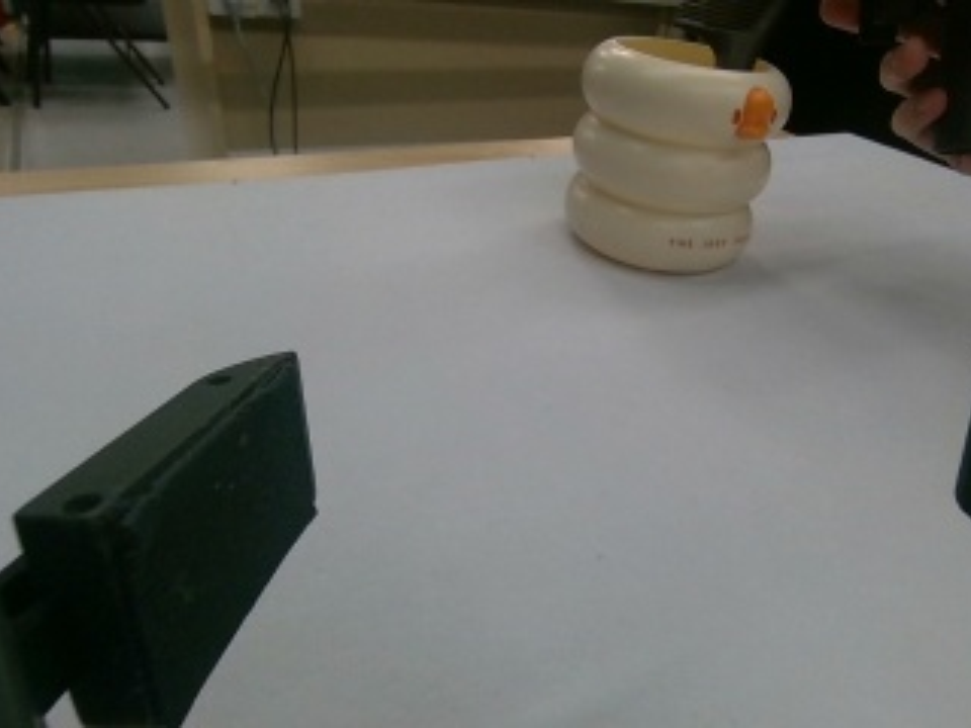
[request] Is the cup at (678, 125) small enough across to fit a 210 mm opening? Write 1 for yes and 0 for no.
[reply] 1
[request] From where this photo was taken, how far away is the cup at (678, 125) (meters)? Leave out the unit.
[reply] 0.292
